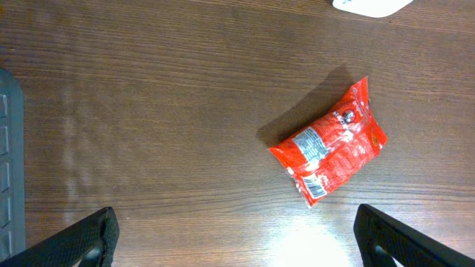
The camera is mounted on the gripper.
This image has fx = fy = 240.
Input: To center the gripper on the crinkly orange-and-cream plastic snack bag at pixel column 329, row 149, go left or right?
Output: Right.
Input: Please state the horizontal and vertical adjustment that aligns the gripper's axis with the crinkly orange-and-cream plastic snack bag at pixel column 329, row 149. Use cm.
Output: Shift 11.7 cm to the right and 8.3 cm down.
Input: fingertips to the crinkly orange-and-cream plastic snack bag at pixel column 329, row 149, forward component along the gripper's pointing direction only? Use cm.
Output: 20.1 cm or so.
